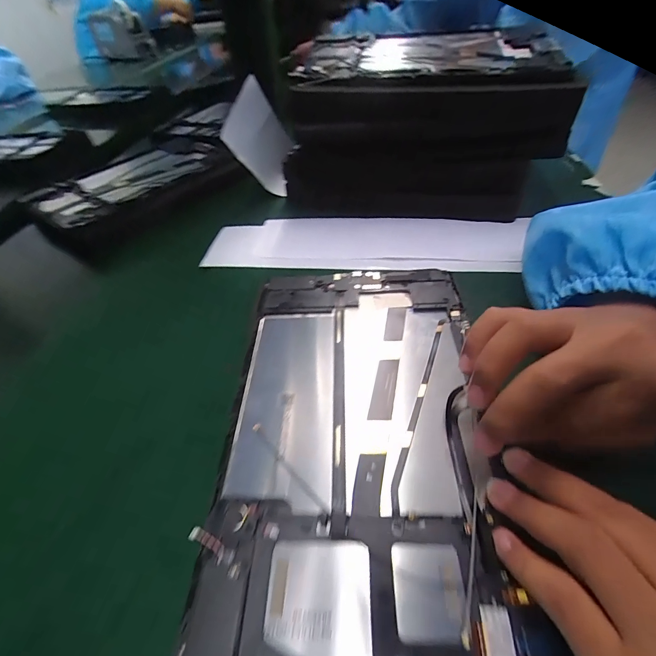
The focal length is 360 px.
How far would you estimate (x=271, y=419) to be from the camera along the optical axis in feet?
0.679

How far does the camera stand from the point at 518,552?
14.3 cm

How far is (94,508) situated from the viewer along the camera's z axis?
527 mm

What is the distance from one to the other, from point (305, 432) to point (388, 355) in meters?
0.075

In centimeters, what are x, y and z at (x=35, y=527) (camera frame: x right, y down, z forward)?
(-39.8, 27.2, 49.0)

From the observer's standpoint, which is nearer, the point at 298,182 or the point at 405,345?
the point at 405,345

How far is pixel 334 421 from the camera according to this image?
0.198 meters

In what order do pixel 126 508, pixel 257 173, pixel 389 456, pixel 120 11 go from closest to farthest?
1. pixel 389 456
2. pixel 257 173
3. pixel 126 508
4. pixel 120 11

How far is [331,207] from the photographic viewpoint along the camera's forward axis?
428 millimetres

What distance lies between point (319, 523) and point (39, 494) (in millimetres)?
540

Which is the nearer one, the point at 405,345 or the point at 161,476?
the point at 405,345

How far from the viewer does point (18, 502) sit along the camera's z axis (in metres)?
0.489

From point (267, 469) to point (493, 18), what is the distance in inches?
31.20

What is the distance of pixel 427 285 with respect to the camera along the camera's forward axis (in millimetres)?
278

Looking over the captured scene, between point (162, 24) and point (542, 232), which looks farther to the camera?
point (162, 24)

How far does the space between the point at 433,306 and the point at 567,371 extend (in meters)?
0.122

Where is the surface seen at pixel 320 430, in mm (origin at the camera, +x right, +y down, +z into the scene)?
(-4, 56, 196)

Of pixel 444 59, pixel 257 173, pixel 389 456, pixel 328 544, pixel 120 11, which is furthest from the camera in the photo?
pixel 120 11

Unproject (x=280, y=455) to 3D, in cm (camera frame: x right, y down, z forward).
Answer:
(-2.5, 6.7, 19.1)

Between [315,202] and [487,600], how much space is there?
0.391 m

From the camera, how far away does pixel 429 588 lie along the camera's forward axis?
5.76 inches

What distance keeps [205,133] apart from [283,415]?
523mm

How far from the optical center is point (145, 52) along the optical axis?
1265 mm
